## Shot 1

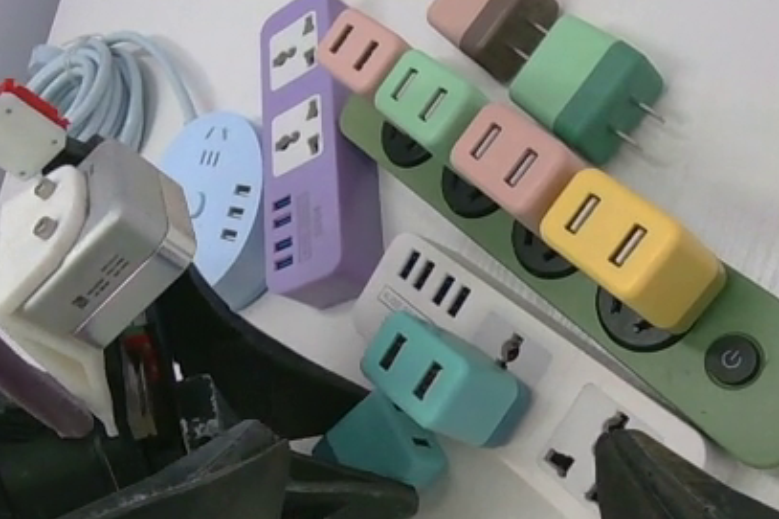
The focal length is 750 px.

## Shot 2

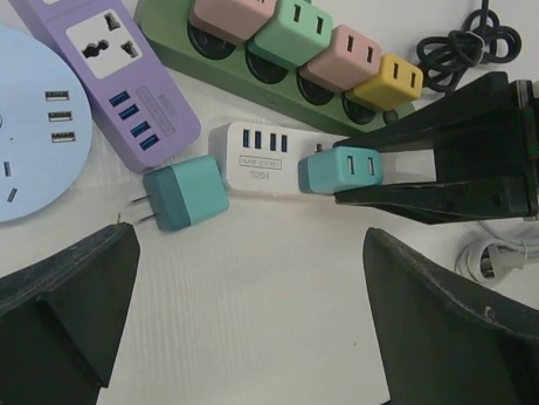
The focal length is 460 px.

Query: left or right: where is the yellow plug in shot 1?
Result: right
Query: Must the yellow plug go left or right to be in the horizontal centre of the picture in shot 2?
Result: left
